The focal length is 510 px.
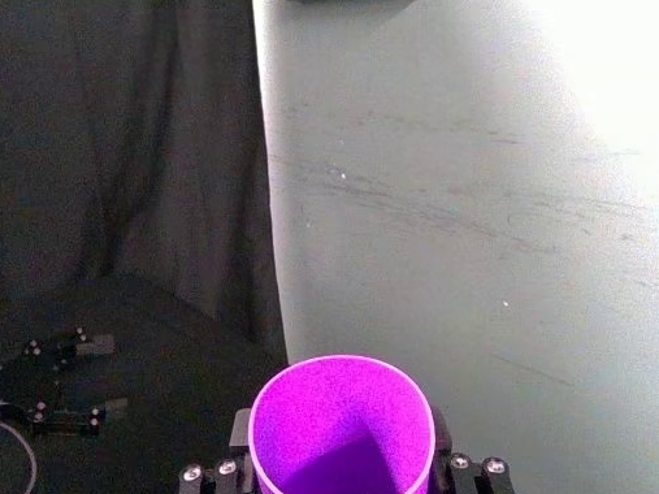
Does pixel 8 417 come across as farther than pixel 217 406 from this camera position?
No

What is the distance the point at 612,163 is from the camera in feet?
2.045

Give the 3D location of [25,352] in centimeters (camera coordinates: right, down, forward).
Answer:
(-27.0, 9.4, 44.0)

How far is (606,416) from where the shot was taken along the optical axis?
70.7 cm

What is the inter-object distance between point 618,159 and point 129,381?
2.132 feet

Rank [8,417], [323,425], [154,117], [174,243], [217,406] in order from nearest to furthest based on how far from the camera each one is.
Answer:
[323,425] → [8,417] → [217,406] → [154,117] → [174,243]

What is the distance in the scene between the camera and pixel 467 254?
0.783 metres

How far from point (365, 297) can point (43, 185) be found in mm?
580

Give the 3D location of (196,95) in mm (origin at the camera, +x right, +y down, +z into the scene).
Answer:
(-239, -274, 907)

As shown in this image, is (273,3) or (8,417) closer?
(8,417)

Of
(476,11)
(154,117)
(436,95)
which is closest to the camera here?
(476,11)

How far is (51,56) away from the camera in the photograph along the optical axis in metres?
0.751

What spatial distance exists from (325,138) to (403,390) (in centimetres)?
79.8

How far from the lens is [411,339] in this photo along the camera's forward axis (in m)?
0.900

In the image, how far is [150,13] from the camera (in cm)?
81.5

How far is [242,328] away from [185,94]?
1.519ft

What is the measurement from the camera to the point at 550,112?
65.5 cm

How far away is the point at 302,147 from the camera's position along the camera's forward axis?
3.148ft

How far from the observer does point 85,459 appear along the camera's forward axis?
0.507 metres

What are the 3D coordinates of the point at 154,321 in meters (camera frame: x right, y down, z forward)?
(-0.265, 0.113, 0.760)

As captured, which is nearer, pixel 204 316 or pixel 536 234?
pixel 536 234

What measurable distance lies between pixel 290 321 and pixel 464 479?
999 millimetres

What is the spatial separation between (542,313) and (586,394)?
12.2 cm
